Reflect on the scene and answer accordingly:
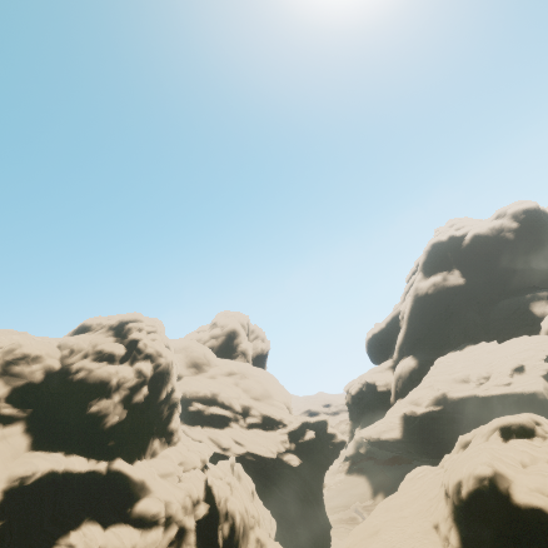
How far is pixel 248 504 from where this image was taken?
42.4 m

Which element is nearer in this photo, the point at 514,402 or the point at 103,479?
the point at 103,479

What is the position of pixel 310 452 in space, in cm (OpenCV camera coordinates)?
(565, 2709, 6257)

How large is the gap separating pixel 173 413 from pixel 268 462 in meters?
19.7

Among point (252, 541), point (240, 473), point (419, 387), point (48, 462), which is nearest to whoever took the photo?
point (48, 462)

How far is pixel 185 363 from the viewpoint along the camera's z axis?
78991 millimetres

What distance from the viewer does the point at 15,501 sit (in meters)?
32.7

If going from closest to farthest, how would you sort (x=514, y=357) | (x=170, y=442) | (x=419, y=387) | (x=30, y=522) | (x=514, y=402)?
(x=30, y=522) → (x=170, y=442) → (x=514, y=402) → (x=514, y=357) → (x=419, y=387)

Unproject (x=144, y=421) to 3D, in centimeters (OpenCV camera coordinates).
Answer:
(-1366, 1541, 4310)

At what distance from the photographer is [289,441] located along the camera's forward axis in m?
62.7

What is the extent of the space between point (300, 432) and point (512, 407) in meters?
31.4

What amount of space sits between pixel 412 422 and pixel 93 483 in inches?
2074

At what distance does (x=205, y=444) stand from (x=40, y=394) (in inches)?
725

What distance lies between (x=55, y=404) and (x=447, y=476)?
3790 cm

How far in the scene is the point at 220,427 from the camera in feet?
210

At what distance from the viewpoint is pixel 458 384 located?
68.6 meters

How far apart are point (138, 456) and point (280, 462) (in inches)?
995

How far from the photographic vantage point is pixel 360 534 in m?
39.4

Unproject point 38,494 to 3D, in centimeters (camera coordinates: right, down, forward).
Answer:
(-1920, 1789, 3357)

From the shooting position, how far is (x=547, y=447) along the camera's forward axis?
103 ft

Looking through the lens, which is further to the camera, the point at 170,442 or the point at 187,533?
the point at 170,442

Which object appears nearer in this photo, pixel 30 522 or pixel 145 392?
pixel 30 522

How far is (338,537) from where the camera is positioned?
7597cm
